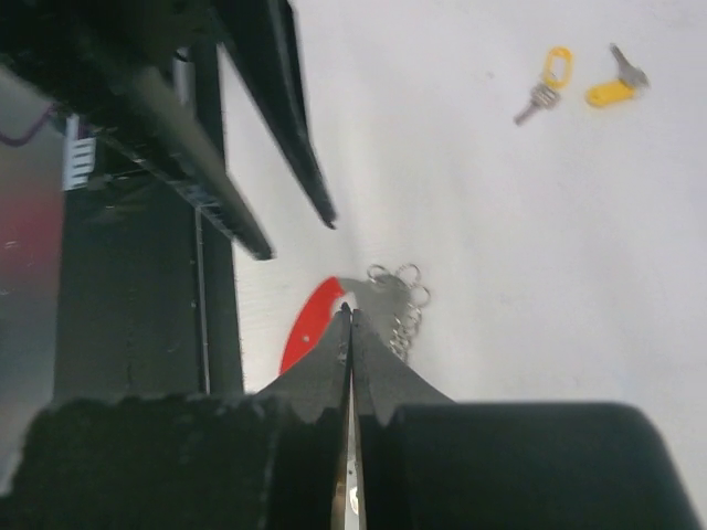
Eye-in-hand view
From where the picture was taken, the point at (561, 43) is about 42.9 cm away.
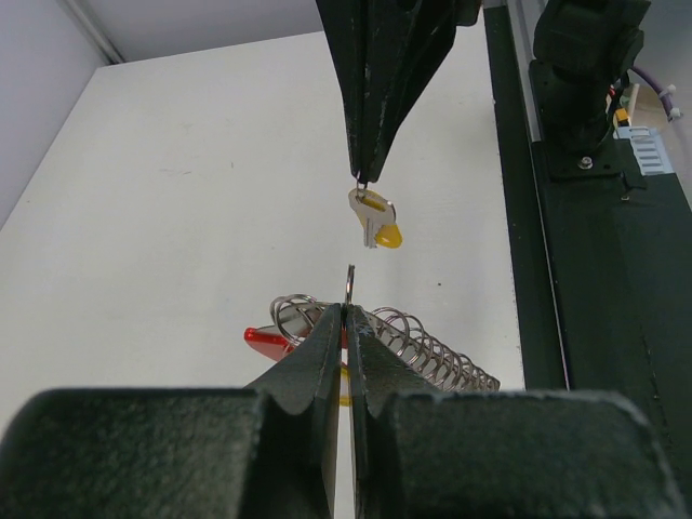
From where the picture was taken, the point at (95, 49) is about 77.8 cm away.
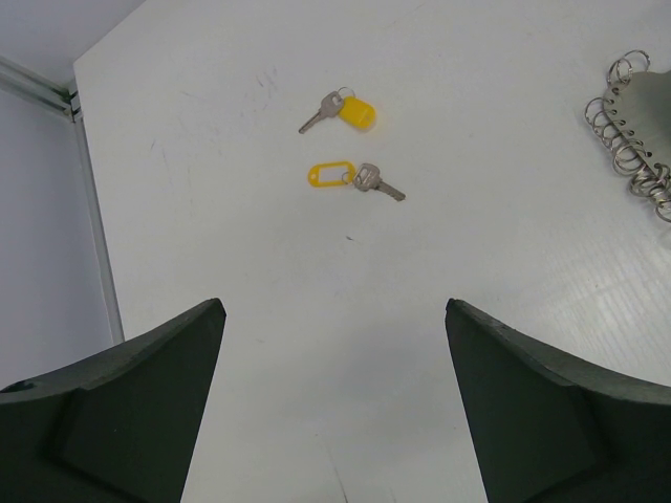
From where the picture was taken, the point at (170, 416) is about 10.2 cm away.
